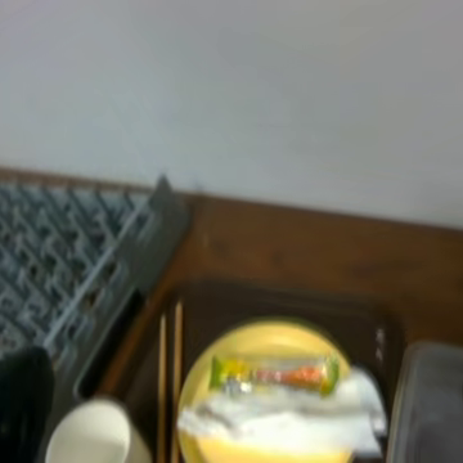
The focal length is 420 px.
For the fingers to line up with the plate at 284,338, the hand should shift 3 cm right.
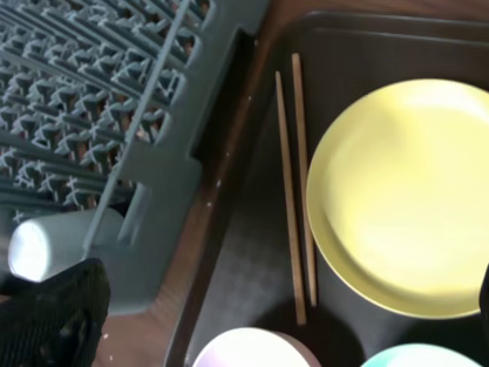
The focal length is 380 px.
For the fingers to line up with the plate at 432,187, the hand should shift 12 cm right.
